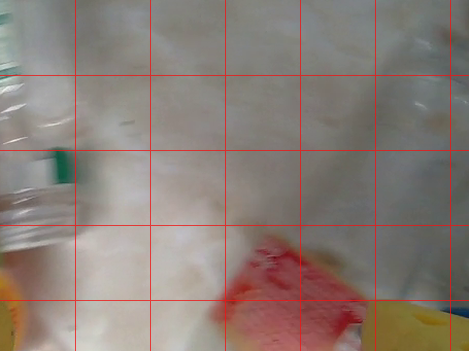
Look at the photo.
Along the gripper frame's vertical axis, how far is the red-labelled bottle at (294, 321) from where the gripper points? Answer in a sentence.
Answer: To line the gripper up with the red-labelled bottle at (294, 321) in its own frame, it must move 4.1 cm down.
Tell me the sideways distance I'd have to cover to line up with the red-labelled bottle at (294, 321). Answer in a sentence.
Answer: Laterally, the red-labelled bottle at (294, 321) lies away from the gripper tips by 3.9 cm right.
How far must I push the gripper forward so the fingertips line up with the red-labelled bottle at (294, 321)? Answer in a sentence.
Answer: In the gripper's forward direction, the gap from the tips to the red-labelled bottle at (294, 321) measures 3.7 cm.
